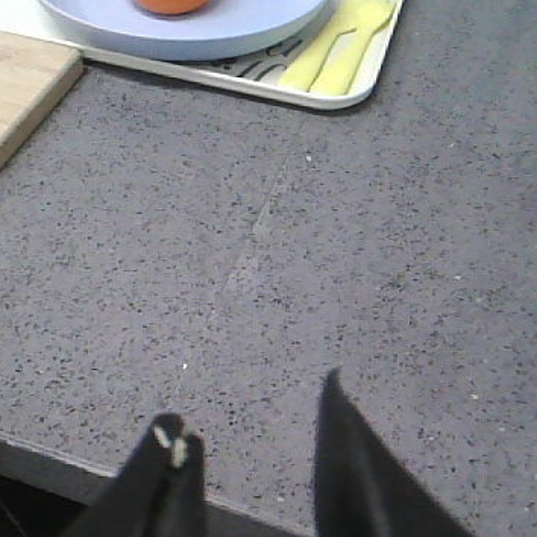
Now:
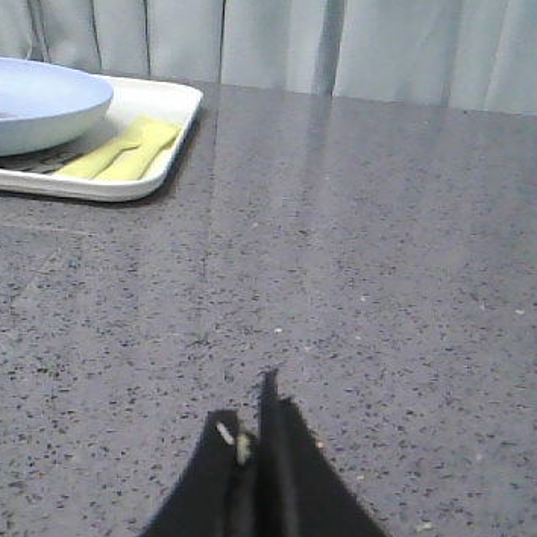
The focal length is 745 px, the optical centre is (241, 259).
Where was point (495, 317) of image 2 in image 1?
out of view
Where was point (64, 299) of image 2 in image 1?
[289, 227]
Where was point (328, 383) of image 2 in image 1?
[491, 337]
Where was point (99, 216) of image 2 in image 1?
[316, 126]
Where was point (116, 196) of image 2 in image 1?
[329, 106]
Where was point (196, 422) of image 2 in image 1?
[385, 363]
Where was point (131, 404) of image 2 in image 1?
[339, 340]
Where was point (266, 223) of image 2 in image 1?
[462, 143]
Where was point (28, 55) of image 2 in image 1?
out of view
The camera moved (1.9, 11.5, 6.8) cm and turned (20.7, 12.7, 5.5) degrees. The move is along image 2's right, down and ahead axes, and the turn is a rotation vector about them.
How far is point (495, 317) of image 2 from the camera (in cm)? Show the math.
Match in image 1: out of view, so can't triangulate
Depth ≈ 34.4 cm
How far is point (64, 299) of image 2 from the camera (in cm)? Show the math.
Match in image 1: (289, 227)
Lens distortion: small
Without the rotation = (289, 227) rotated by (-20.7, -12.7, -5.5) degrees = (130, 510)
Shift in y = 510 - 299 = 211 px
Pixels from centre = 510 - 259 = 251 px
Depth = (focal length × move down - pixels from centre × move ahead) / shift = (745 × 11.5 - 251 × 6.8) / 211 = (8567.5 - 1706.8) / 211 = 6860.7 / 211 = 32.5 cm
